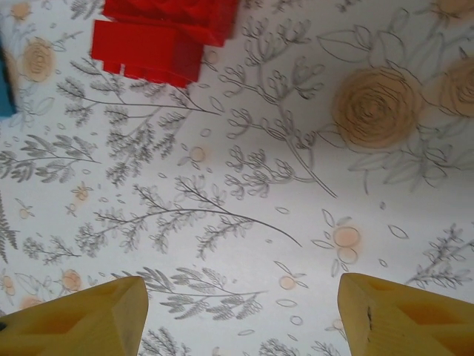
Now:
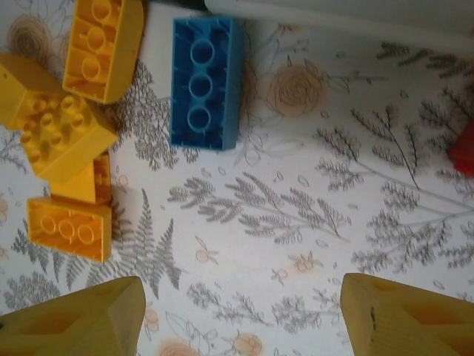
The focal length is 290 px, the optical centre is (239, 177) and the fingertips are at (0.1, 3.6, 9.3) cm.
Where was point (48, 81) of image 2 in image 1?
out of view
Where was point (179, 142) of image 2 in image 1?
out of view
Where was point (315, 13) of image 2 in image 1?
out of view
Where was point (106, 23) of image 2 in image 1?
out of view
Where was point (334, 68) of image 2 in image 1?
[52, 36]
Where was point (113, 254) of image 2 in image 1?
out of view
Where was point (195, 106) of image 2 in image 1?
out of view
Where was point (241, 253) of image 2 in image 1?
[44, 200]
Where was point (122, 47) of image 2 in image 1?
out of view
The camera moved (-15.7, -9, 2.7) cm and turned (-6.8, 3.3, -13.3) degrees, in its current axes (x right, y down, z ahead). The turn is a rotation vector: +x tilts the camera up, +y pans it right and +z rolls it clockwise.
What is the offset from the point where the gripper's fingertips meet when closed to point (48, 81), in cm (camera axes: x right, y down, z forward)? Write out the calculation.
Match in image 1: out of view, so can't triangulate
Estimated depth ~ 18.8 cm
Right of the camera = (x - centre x) * depth / focal length = (48 - 239) * 18.8 / 290 = -12.4 cm
Down from the camera = (y - centre y) * depth / focal length = (81 - 177) * 18.8 / 290 = -6.2 cm
From the fingertips = (right, down, depth) - fingertips = (-12.4, -6.2, 18.8) - (0.1, 3.6, 9.3) = (-12.5, -9.8, 9.5) cm
Is that point where the fingertips would close? no
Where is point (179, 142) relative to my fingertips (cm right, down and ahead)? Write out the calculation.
Match in image 1: out of view, so can't triangulate
Estimated depth ~ 15.3 cm
Right of the camera = (x - centre x) * depth / focal length = (179 - 239) * 15.3 / 290 = -3.2 cm
Down from the camera = (y - centre y) * depth / focal length = (142 - 177) * 15.3 / 290 = -1.8 cm
From the fingertips = (right, down, depth) - fingertips = (-3.2, -1.8, 15.3) - (0.1, 3.6, 9.3) = (-3.3, -5.4, 6.0) cm
Is that point where the fingertips would close? no
